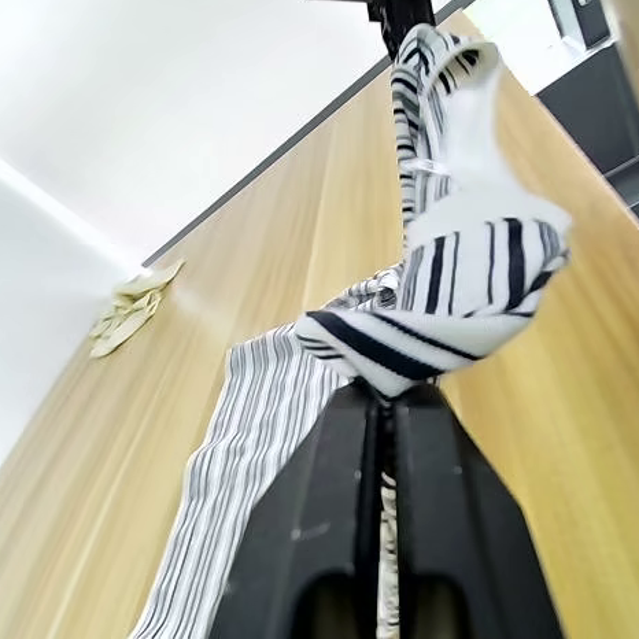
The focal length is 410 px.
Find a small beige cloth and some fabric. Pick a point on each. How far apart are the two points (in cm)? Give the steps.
Small beige cloth: at (135, 299), depth ≈ 81.8 cm
Fabric: at (473, 288), depth ≈ 8.4 cm
Difference across the image ≈ 51.0 cm
Depth difference = 81.8 − 8.4 = 73.4 cm
Straight-line distance = √(difference across the image² + depth difference²) = √(51.0² + 73.4²) = 89.4 cm
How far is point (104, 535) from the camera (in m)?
0.401
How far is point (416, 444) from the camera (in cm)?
6.8
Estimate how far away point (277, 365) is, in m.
0.397
